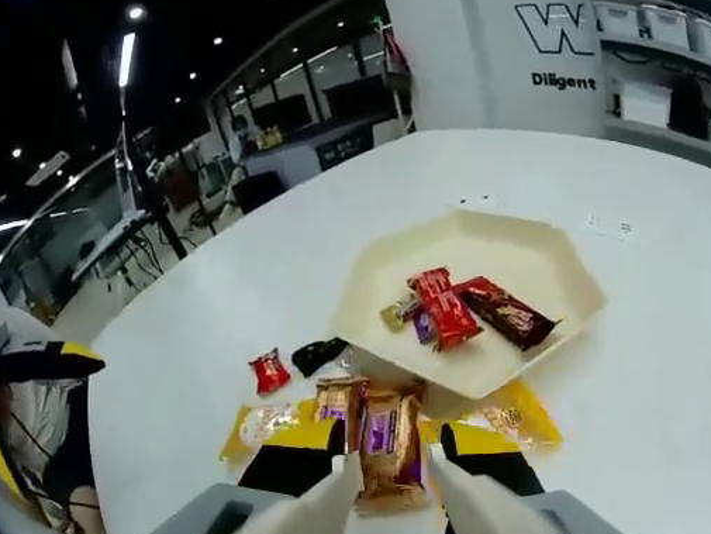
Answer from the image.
straight-line distance the spot at pixel (147, 355) to the spot at pixel (228, 344) (cm) ... 15
the spot at pixel (349, 109) depth from viewpoint (cm) ... 320
depth reading for the spot at pixel (147, 355) (cm) ... 31
farther from lens, the spot at pixel (525, 121) or the spot at pixel (394, 467) ... spot at pixel (525, 121)
the spot at pixel (394, 467) → the spot at pixel (320, 206) length (cm) ... 49
